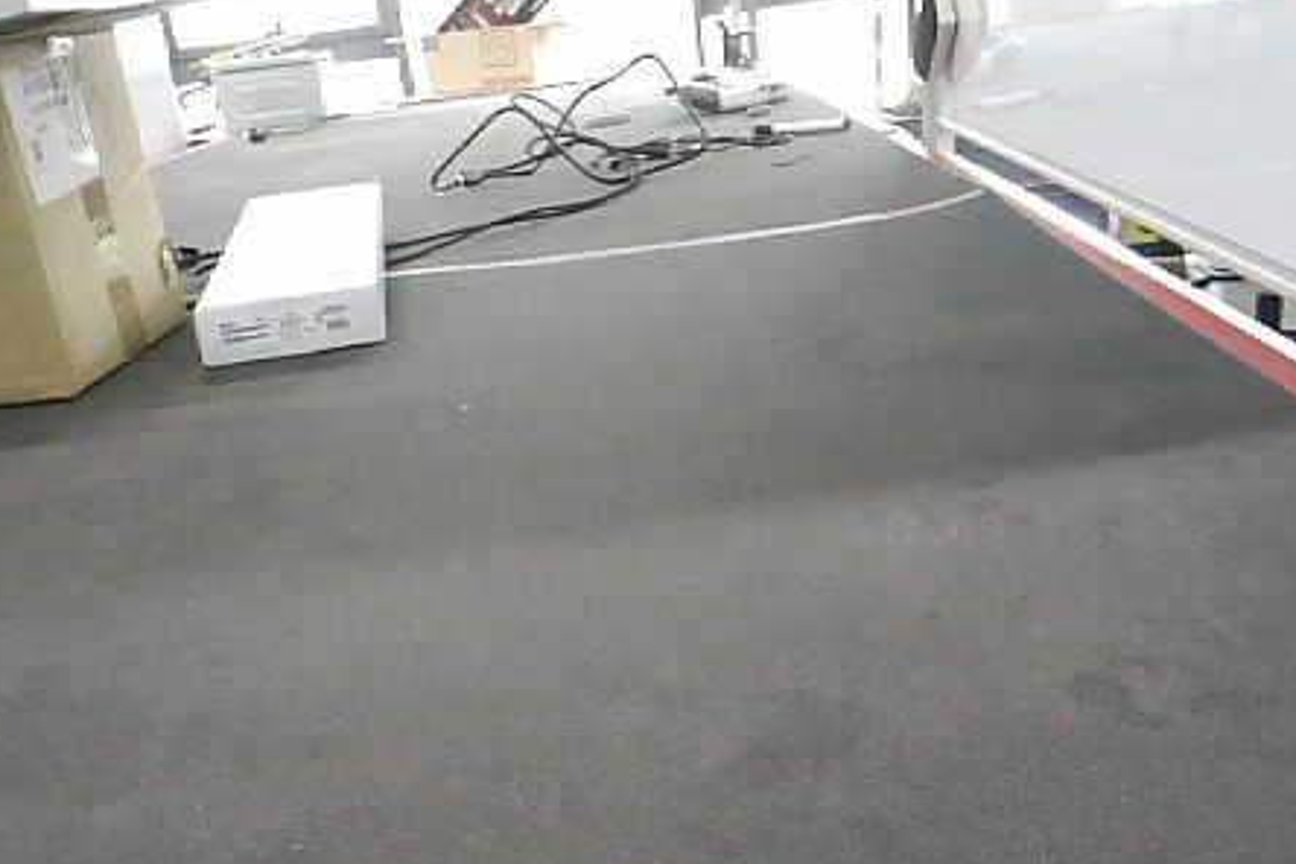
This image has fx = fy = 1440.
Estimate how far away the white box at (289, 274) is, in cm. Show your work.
Real size ≈ 14.1 cm
Endpoints: (207, 286), (381, 261)
Apparent size = √((381 - 207)² + (286 - 261)²) = 176 px
Depth = focal length · real size / apparent size = 1440 · 14.1 / 176 = 115.4 cm
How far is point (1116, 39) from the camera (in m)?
1.251
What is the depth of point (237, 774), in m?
0.526
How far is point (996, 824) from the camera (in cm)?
44.3
